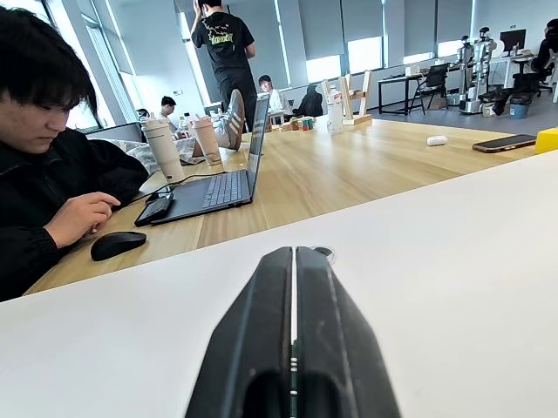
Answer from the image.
Question: The black mouse at (118, 245): more than 900 millimetres from the lens or not? Write 1 for yes and 0 for no.
Answer: 0

Question: depth check: the open laptop at (217, 185) beyond the spot at (297, 137)? Write 1 for yes and 0 for no.
Answer: 0

Question: How far do you reckon the open laptop at (217, 185) is from the black mouse at (118, 245)?
Answer: ~300 millimetres

Question: Depth estimate for the spot at (155, 254), please.
Answer: ~455 millimetres

Question: For this image, determine the depth of the spot at (206, 148).
Answer: ~990 millimetres

Question: Report the depth value at the spot at (253, 225).
Answer: ~480 millimetres

